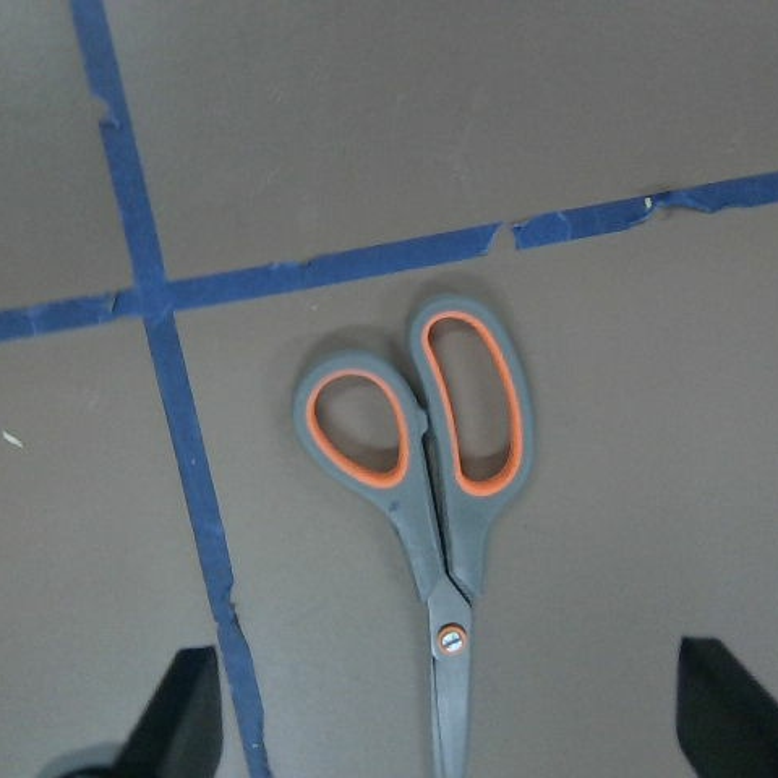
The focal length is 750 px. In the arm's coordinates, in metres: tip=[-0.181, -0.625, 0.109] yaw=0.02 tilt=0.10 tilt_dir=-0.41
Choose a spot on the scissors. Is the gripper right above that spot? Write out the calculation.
Scissors: pixel (425, 485)
Going straight down, the gripper lands at: (396, 515)
Error right in the image: about 0.010 m
Error up in the image: about 0.011 m
Image right, in the arm's axes = (cos(yaw), sin(yaw)) = (cos(0.02), sin(0.02)) = (1.000, 0.020)
Image up, in the arm's axes = (-sin(yaw), cos(yaw)) = (-0.020, 1.000)
Move = error right * image right + error up * image up = 0.010 * (1.000, 0.020) + 0.011 * (-0.020, 1.000) = (0.010, 0.011) m
New position = tip + move = (-0.181, -0.625) + (0.010, 0.011) = (-0.171, -0.614) m
Length of the move = sqrt(0.010^2 + 0.011^2) = 0.015 m
Lined up (within 0.02 m)? 0.015 < 0.02, so yes
